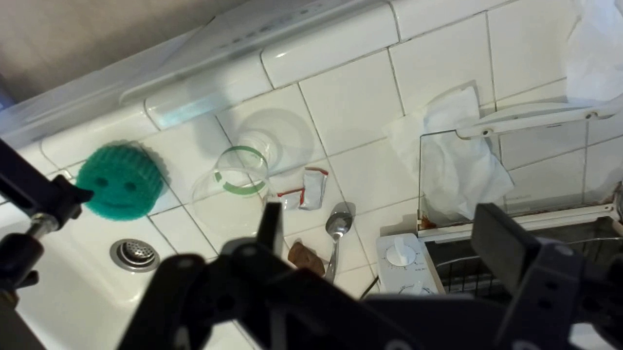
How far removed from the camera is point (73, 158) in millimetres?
471

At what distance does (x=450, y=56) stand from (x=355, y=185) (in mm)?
205

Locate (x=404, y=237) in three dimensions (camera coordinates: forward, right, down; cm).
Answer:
(52.8, 13.6, 9.2)

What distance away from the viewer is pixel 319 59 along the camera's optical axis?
412 mm

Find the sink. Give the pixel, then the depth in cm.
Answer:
(64, 272), 84.5 cm

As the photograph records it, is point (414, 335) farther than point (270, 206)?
No

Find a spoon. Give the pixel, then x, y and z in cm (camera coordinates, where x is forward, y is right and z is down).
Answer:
[338, 224], at (51.9, 3.8, 7.1)

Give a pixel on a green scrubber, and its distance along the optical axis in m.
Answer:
(119, 182), 0.447 m

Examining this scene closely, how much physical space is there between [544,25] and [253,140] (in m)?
0.366

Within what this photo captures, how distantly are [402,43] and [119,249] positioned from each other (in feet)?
2.571

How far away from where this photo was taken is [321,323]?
0.261 ft

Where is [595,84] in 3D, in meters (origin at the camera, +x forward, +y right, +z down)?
(0.424, 0.336, -0.108)

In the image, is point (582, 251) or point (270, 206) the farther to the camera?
point (582, 251)

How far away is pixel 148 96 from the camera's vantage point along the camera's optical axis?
0.443 metres

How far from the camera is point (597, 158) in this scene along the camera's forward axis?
503mm

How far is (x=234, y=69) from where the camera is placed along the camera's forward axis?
41.7 centimetres

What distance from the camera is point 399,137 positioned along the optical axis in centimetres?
46.8

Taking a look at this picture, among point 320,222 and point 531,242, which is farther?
point 320,222

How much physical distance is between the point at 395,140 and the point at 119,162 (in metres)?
0.347

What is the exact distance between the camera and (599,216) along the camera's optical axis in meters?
0.537
